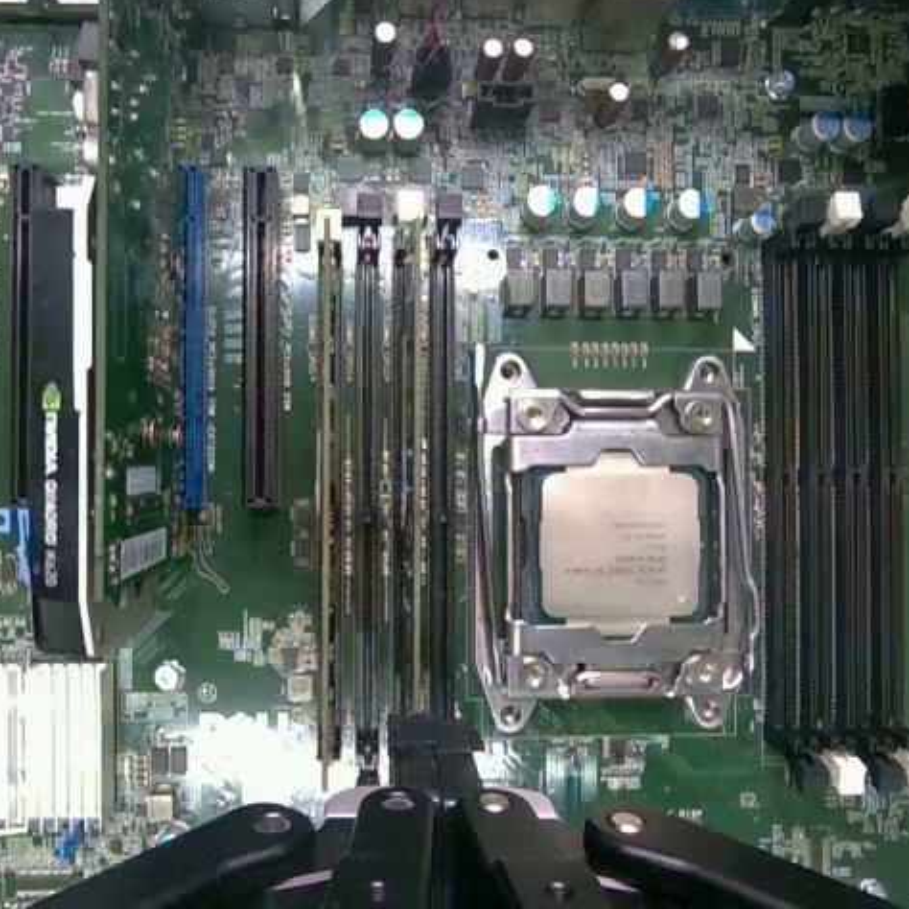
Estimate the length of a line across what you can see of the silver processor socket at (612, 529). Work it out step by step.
Real size ≈ 8.3 cm
Edges: (610, 389), (616, 696)
Apparent size = sqrt((616 - 610)^2 + (696 - 389)^2) = 307 px
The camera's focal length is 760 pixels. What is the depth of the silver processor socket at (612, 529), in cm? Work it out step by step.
Depth = focal length * real size / apparent size = 760 * 8.3 / 307 = 20.5 cm
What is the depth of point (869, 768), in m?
0.20
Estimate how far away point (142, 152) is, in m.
0.16
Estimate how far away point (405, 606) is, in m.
0.21
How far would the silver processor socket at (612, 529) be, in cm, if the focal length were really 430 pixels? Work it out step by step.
Depth = focal length * real size / apparent size = 430 * 8.3 / 307 = 11.6 cm
